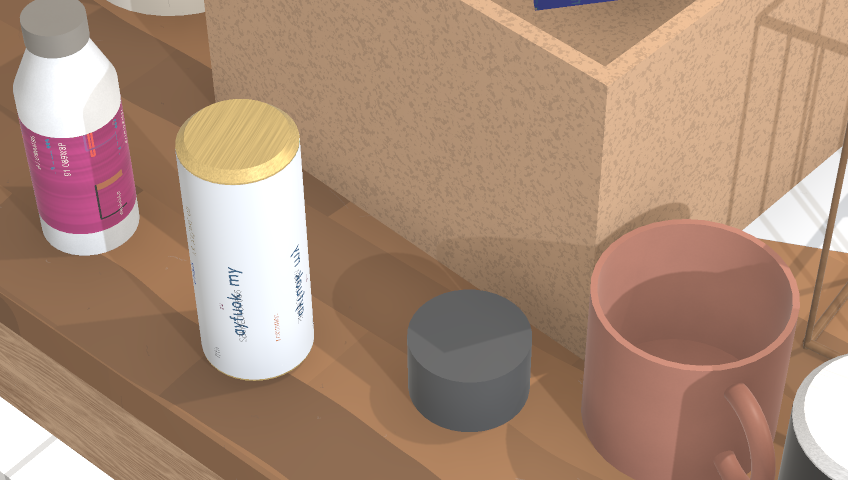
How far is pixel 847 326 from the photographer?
3.001ft

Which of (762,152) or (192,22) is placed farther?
(192,22)

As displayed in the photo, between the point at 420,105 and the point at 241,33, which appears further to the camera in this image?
the point at 241,33

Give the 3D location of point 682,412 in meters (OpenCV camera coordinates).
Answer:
(0.109, 0.073, 0.809)

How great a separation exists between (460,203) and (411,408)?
0.100m

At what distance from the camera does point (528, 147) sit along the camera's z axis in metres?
0.842

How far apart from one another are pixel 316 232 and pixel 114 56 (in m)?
0.181

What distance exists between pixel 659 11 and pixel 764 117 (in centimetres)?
18.5

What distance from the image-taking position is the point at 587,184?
82.5cm

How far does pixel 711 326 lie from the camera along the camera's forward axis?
2.928 ft

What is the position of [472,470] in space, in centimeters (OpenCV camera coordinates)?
(2.2, 10.3, 85.6)

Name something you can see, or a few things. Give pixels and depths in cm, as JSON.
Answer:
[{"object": "can", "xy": [247, 237], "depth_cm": 82.2}, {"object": "cylinder", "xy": [469, 360], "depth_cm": 85.6}]

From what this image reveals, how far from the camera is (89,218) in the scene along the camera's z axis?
0.935m

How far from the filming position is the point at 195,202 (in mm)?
817

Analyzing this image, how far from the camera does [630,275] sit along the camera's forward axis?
2.833ft

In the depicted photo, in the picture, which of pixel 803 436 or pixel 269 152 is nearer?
pixel 803 436

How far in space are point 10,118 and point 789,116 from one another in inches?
16.10

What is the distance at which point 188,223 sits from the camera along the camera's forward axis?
2.740ft
